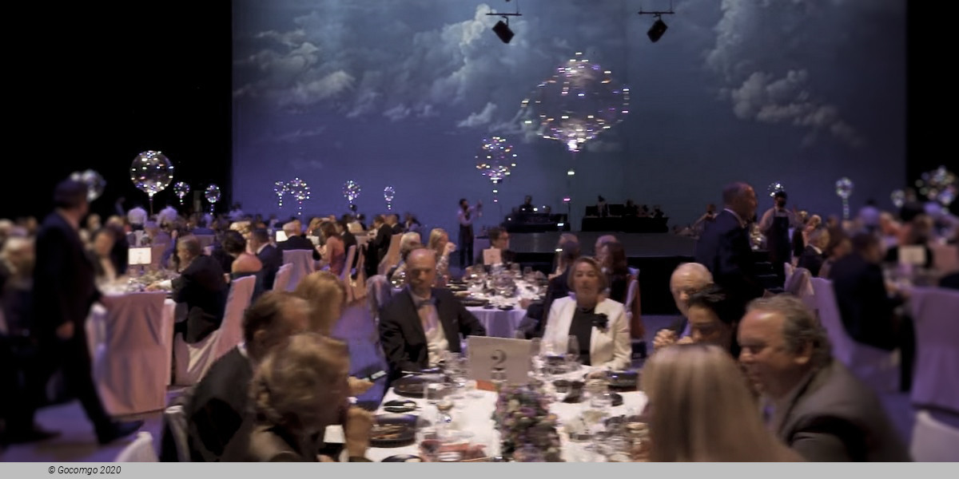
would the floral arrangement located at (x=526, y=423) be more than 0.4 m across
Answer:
no
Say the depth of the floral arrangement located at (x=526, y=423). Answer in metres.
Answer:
4.40
